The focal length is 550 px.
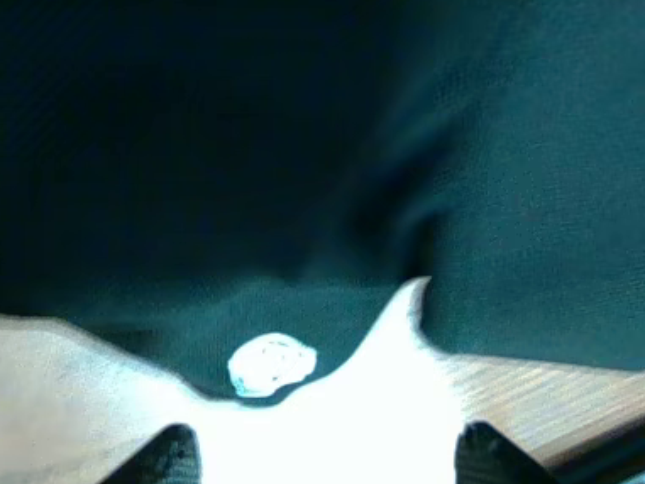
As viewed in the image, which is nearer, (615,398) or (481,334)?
(481,334)

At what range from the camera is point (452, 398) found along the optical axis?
0.201 meters

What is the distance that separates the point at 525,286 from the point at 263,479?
0.125 m

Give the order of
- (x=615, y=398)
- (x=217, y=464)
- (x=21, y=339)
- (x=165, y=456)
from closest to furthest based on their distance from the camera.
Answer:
(x=165, y=456) → (x=21, y=339) → (x=217, y=464) → (x=615, y=398)

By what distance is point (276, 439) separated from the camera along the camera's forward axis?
183 mm

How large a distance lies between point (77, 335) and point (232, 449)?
0.224 feet

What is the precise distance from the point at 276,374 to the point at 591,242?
76 mm

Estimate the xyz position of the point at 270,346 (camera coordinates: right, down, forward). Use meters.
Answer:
(-0.012, 0.023, 0.120)

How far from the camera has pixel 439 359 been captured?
187 millimetres

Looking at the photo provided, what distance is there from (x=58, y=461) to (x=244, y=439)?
0.055 m

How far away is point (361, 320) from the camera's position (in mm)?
125

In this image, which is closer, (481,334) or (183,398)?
(481,334)

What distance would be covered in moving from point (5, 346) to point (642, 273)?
152mm

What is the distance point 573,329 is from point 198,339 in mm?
84

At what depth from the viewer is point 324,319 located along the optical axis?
0.120 meters

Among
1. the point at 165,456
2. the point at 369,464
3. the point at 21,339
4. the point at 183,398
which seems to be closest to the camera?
the point at 165,456

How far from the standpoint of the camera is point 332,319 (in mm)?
120

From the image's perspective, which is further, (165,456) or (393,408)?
(393,408)

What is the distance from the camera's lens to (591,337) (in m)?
0.129

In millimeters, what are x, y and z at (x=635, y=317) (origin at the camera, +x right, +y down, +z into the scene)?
(75, 18, 130)

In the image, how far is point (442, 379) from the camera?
19.3cm

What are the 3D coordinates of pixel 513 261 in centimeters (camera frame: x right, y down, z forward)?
(4.0, 0.4, 11.4)

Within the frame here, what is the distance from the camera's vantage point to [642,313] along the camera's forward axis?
0.129 m
